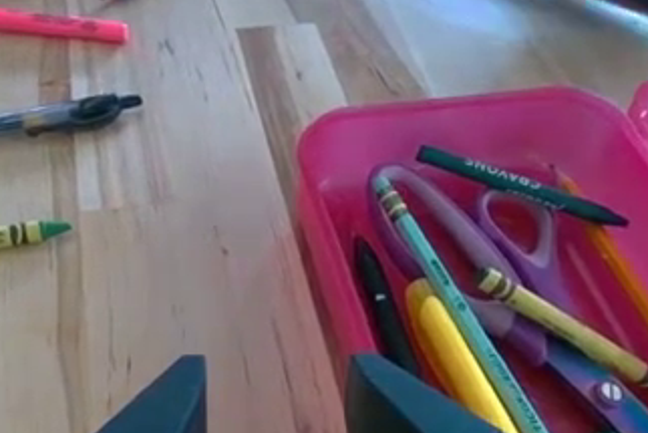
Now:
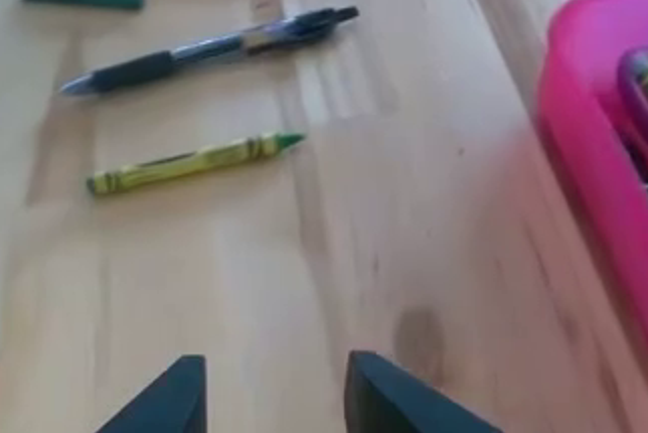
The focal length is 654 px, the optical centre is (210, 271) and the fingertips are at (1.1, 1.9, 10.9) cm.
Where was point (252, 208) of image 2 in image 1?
[9, 299]
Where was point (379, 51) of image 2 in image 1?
[158, 142]
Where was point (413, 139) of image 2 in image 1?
[181, 236]
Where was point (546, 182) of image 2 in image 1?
[299, 288]
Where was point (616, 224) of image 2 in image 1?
[352, 333]
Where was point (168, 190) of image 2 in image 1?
out of view
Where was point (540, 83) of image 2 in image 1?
[298, 190]
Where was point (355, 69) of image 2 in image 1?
[133, 158]
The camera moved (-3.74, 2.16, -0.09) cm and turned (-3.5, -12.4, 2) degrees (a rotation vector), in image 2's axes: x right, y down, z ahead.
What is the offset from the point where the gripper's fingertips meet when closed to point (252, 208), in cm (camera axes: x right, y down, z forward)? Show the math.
Match in image 1: (9, 299)
Lens distortion: small
Without the rotation = (9, 299) rotated by (3.5, 12.4, -2) degrees = (157, 263)
Disparity in x = 157 - 252 = -95 px
Pixels from centre = 157 - 210 = -53 px
Depth = (focal length × move right - pixels from centre × move ahead) / disparity = (654 × (-3.74) - (-53) × (-0.09)) / (-95) = (-2445.96 - 4.77) / (-95) = -2450.73 / (-95) = 25.8 cm
Right of the camera = (x - centre x) × depth / focal length = (252 - 210) × 25.8 / 654 = 1.7 cm
Down from the camera = (y - centre y) × depth / focal length = (208 - 271) × 25.8 / 654 = -2.5 cm
Offset = (right, down, depth) - fingertips = (1.7, -2.5, 25.8) - (1.1, 1.9, 10.9) = (0.6, -4.4, 14.9) cm
Is that point where the fingertips would close? no
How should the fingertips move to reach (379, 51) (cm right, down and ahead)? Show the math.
Match in image 1: (158, 142)
Lens distortion: small
Without the rotation = (158, 142) rotated by (3.5, 12.4, -2) degrees = (295, 98)
Disparity in x = 295 - 379 = -84 px
Pixels from centre = 295 - 210 = 85 px
Depth = (focal length × move right - pixels from centre × move ahead) / disparity = (654 × (-3.74) - 85 × (-0.09)) / (-84) = (-2445.96 - (-7.65)) / (-84) = -2438.31 / (-84) = 29.0 cm
Right of the camera = (x - centre x) × depth / focal length = (379 - 210) × 29.0 / 654 = 7.5 cm
Down from the camera = (y - centre y) × depth / focal length = (51 - 271) × 29.0 / 654 = -9.8 cm
Offset = (right, down, depth) - fingertips = (7.5, -9.8, 29.0) - (1.1, 1.9, 10.9) = (6.4, -11.7, 18.1) cm
Is that point where the fingertips would close? no
